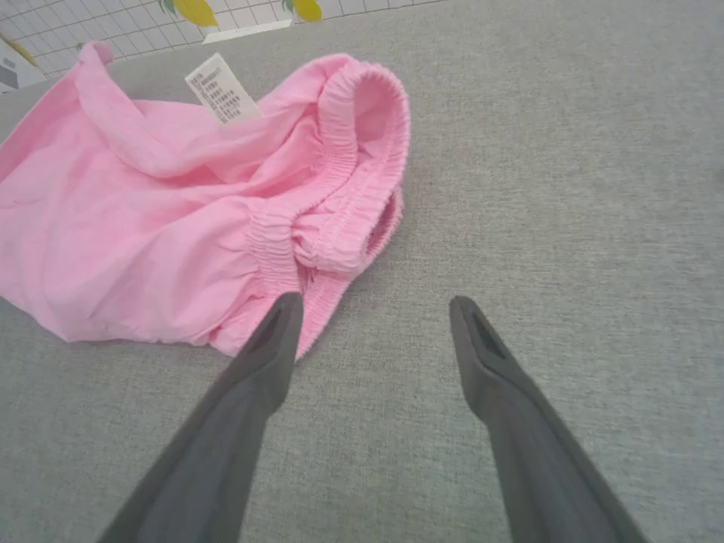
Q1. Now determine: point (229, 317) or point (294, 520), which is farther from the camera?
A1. Point (229, 317).

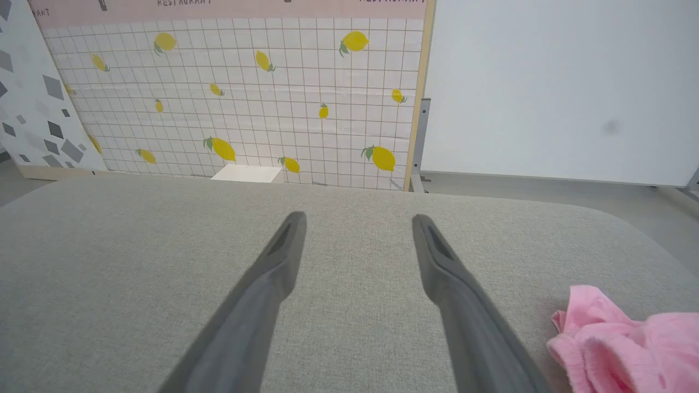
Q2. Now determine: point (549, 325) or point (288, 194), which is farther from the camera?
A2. Point (288, 194).

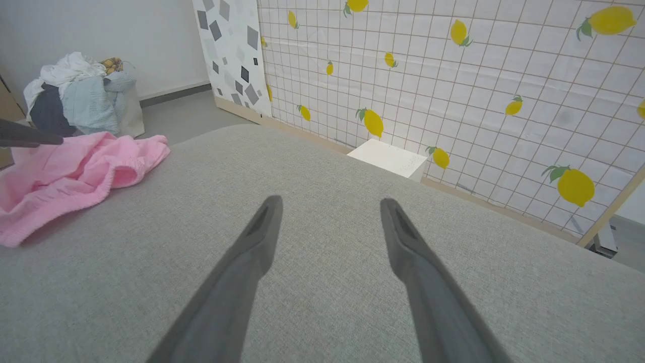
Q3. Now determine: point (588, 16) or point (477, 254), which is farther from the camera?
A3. Point (588, 16).

